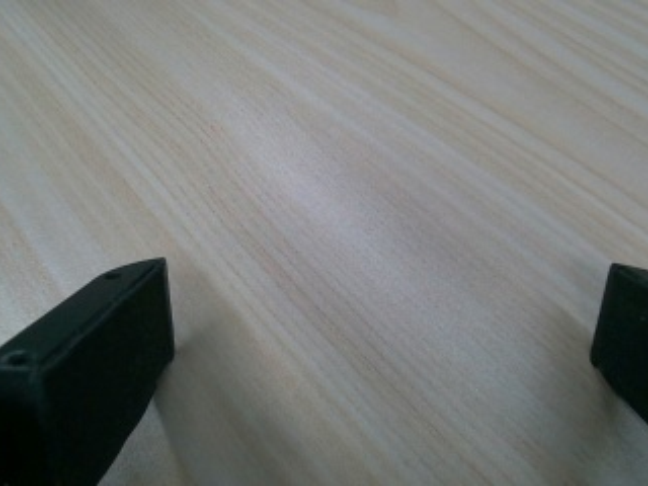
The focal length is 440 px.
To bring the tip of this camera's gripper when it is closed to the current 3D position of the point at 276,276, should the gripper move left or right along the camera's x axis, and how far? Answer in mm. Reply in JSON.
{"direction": "left", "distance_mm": 24}

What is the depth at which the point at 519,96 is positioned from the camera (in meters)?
0.130

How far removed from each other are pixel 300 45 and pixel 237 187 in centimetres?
5.8

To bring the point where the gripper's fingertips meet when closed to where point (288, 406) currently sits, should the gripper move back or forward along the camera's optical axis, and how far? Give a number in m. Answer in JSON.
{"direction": "back", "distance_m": 0.020}

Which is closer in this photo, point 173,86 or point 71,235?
point 71,235

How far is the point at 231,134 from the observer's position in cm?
12.7

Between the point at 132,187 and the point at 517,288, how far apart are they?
0.335 feet

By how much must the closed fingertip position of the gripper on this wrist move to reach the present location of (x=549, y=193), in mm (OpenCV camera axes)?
(47, -20, 2)

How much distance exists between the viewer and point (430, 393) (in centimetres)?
9.2

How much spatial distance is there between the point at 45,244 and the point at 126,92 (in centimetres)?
5.3

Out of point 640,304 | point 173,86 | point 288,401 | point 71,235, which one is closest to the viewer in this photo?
point 640,304

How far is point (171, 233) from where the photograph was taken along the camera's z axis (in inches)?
4.43

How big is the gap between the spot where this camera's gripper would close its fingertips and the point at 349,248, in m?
0.009

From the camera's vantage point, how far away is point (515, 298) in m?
0.101

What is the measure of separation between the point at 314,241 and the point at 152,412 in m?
0.052

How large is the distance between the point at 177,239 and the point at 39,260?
0.034 m

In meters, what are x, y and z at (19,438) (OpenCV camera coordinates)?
(-0.034, 0.022, 0.050)

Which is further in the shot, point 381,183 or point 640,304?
point 381,183

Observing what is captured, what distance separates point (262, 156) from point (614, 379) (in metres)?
0.098

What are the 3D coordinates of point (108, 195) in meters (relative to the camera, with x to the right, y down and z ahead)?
(-0.057, -0.013, 0.119)

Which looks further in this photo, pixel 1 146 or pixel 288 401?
pixel 1 146

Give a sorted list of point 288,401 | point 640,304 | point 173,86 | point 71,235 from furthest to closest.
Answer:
1. point 173,86
2. point 71,235
3. point 288,401
4. point 640,304

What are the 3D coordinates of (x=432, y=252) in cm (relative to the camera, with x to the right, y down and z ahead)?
(2.7, 0.2, 10.8)

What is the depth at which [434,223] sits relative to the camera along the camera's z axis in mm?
111

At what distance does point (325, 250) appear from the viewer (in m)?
0.109

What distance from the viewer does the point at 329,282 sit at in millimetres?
105

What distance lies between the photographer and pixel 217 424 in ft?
0.300
